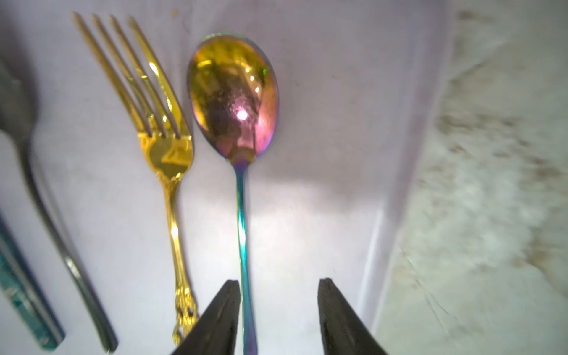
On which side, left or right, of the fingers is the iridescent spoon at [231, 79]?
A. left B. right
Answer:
A
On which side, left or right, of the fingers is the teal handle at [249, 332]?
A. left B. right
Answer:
A
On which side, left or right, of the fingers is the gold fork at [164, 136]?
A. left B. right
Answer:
A
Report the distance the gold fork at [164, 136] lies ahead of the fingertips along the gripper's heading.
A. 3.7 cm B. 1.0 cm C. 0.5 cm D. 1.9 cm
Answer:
A
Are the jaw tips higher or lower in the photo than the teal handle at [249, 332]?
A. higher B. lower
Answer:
A
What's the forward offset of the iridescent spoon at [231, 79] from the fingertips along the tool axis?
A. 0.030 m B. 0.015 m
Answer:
A
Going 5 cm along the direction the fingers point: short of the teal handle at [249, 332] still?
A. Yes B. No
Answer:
B
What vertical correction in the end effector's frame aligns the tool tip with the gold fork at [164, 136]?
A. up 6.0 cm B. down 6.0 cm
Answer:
A
